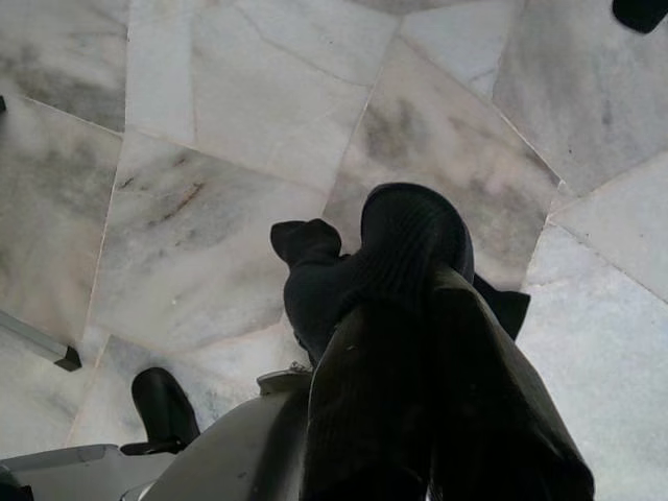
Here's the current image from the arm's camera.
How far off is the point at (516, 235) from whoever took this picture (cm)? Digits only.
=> 62.5
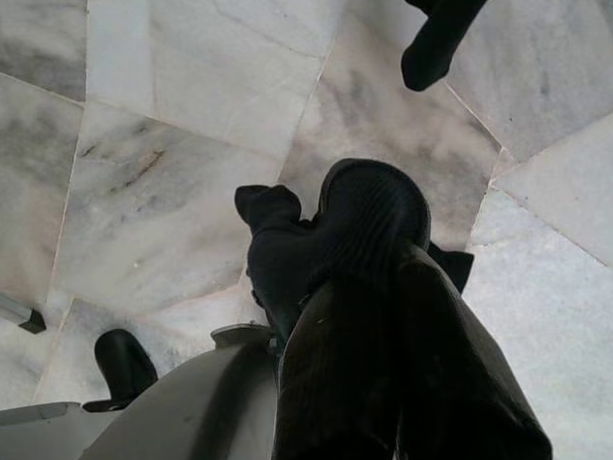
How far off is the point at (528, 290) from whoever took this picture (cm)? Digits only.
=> 62.2
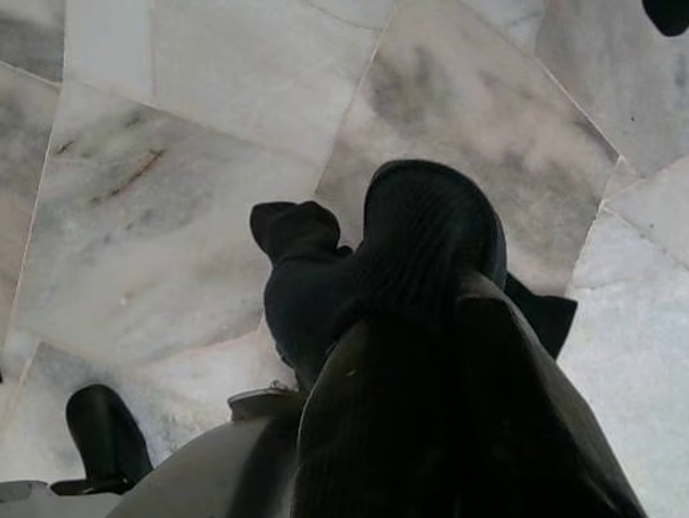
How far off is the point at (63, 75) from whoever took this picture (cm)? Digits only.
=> 65.4
